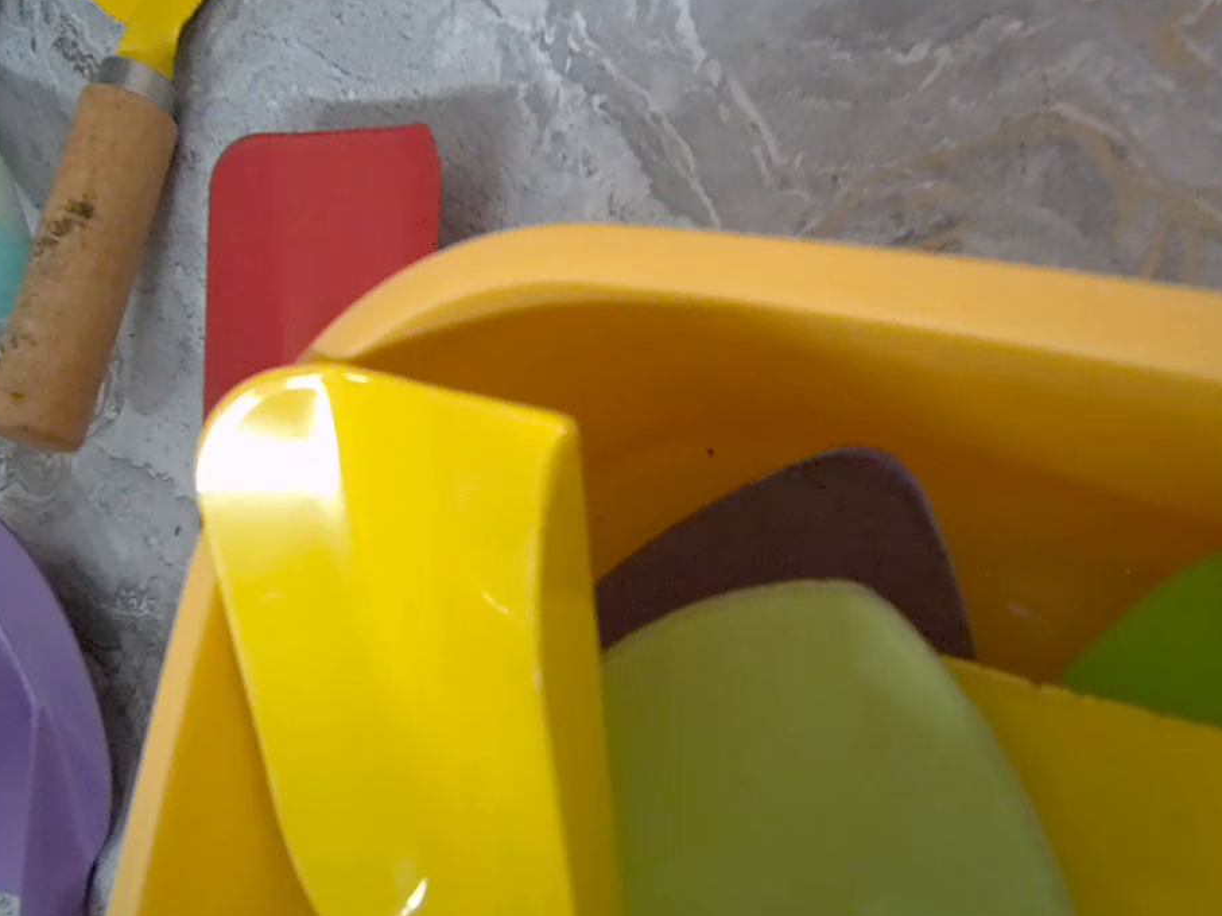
**Does a push to the right in the image carry the red shovel at (319, 201) away from or toward the wooden handle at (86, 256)?**
away from

**Is the red shovel at (319, 201) the wrong answer to 'which is more to the right in this image, the red shovel at (319, 201) or the wooden handle?'**
no

**If the image is read out row by row starting from the top, is the purple shovel at (15, 740) reached after the wooden handle?**
yes

**If this image were projected onto a see-through screen, is the purple shovel at (15, 740) on the right or left for viewers behind the screen?**
right

